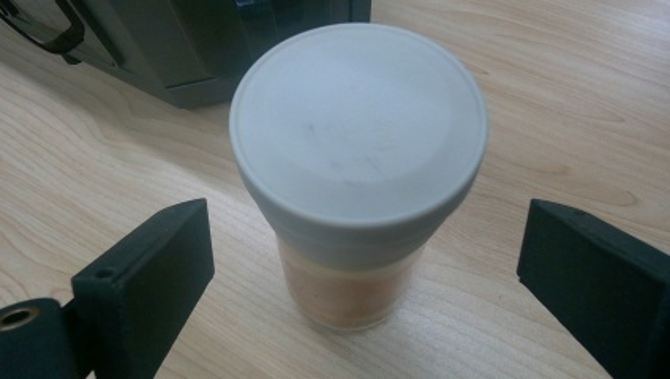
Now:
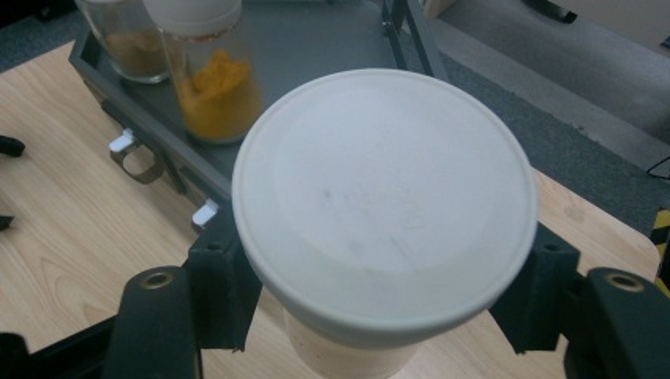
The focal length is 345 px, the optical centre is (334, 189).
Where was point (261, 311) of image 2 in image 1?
[149, 149]
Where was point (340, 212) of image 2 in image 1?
moved
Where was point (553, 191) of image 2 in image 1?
out of view
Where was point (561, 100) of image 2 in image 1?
out of view
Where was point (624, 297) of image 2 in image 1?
on the gripper
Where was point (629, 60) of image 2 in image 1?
out of view
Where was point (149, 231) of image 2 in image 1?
out of view
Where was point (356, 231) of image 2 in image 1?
moved
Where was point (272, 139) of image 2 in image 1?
moved
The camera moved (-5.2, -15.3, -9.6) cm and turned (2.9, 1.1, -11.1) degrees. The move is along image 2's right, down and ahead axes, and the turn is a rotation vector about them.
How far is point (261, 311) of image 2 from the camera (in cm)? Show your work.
Same point in image 1: (149, 149)
Lens distortion: small
With the camera's turn undone = (149, 149) rotated by (-2.9, -1.1, 11.1) degrees = (151, 131)
Shift in y = 131 - 311 = -180 px
Pixels from centre = 131 - 189 = -58 px
Depth = (focal length * move down - pixels from centre * move ahead) / shift = (345 * (-15.3) - (-58) * (-9.6)) / (-180) = (-5278.5 - 556.8) / (-180) = -5835.3 / (-180) = 32.4 cm
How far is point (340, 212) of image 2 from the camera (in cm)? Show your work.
Same point in image 1: it moved, so can't triangulate
Estimated depth ≈ 6.3 cm
